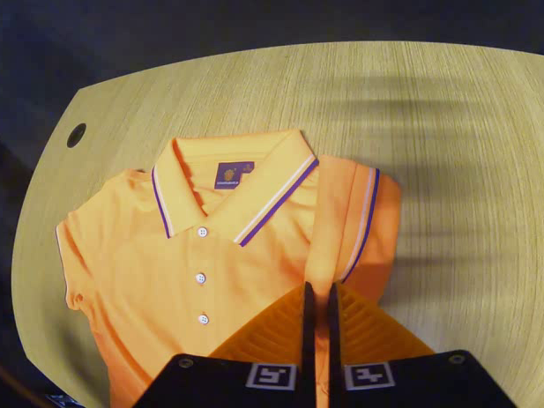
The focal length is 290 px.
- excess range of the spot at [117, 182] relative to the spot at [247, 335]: 197 millimetres.
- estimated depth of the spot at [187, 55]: 358 millimetres.
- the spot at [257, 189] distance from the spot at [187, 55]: 289 millimetres.
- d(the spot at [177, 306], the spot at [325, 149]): 210 millimetres.
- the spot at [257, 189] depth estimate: 235 millimetres.
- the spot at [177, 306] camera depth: 231 millimetres.
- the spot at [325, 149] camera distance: 247 millimetres.
